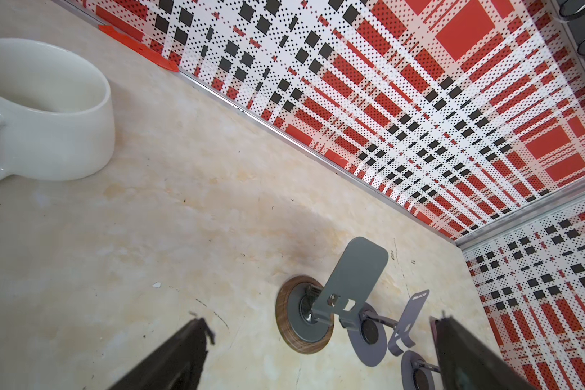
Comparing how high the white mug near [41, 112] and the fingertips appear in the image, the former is higher.
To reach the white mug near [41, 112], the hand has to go left.
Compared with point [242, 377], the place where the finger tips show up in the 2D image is higher.
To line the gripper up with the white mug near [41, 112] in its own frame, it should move 8.4 in left and 2.2 in up.
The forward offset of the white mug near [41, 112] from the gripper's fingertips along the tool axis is 5.1 in.
